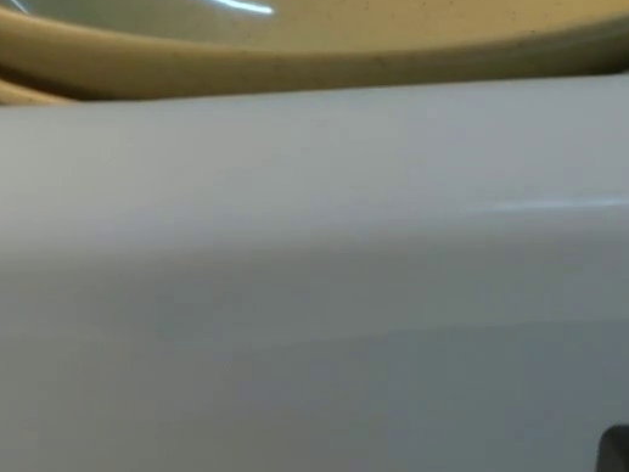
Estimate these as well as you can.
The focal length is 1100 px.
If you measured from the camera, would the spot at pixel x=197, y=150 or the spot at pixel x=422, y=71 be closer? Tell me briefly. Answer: That would be the spot at pixel x=197, y=150.
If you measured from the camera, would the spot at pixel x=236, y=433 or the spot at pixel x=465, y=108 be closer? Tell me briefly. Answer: That would be the spot at pixel x=465, y=108.
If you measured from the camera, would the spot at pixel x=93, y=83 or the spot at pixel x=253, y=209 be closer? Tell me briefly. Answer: That would be the spot at pixel x=253, y=209.
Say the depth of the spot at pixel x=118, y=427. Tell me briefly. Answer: The depth is 19.2 cm.
